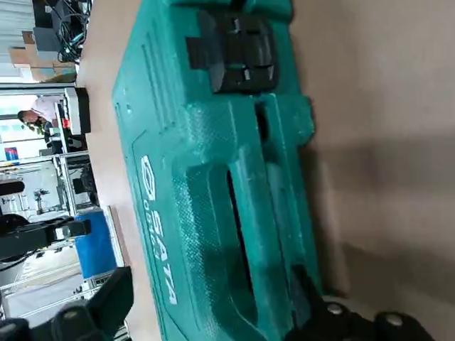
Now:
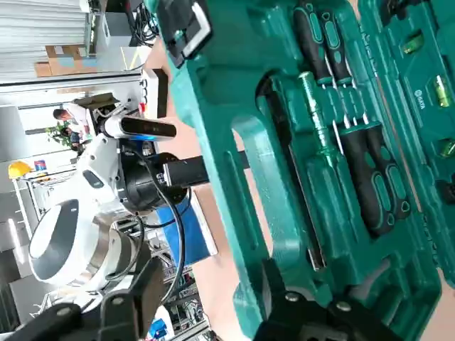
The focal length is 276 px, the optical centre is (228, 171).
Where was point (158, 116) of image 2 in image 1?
[82, 132]
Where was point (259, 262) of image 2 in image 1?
on the gripper
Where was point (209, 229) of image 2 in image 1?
[118, 243]
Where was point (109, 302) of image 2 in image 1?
on the gripper
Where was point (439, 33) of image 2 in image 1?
hidden
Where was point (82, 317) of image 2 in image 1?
on the gripper
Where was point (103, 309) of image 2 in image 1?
on the gripper
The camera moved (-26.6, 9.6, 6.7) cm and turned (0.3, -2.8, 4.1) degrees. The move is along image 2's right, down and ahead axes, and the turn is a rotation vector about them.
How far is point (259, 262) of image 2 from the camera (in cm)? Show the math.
Same point in image 1: it moves with the camera, so can't triangulate
Depth by eye ≈ 15.5 cm
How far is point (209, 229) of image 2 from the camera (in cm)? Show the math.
Same point in image 1: (118, 243)
Lens distortion: small
With the camera's turn undone = (118, 243) rotated by (-0.3, 2.8, -4.1) degrees = (139, 250)
Disparity in x = 139 - 209 = -70 px
Pixels from centre = 139 - 228 = -89 px
Depth = (focal length · move right - pixels from centre · move ahead) / disparity = (276 · (-26.6) - (-89) · 6.7) / (-70) = (-7341.6 - (-596.3)) / (-70) = -6745.3 / (-70) = 96.4 cm
